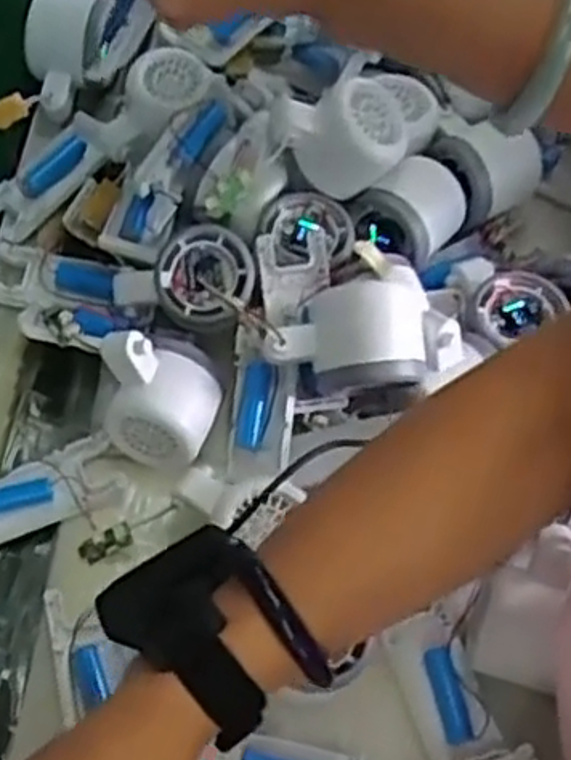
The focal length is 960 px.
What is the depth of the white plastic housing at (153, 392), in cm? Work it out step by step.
Edge pixels: (162, 341), (163, 472)
Physical span: about 7.3 cm
Span in pixels = sqrt((163 - 162)^2 + (472 - 341)^2) = 131 px
Distance = focal length * physical span / span in pixels = 960 * 7.3 / 131 = 53.5 cm
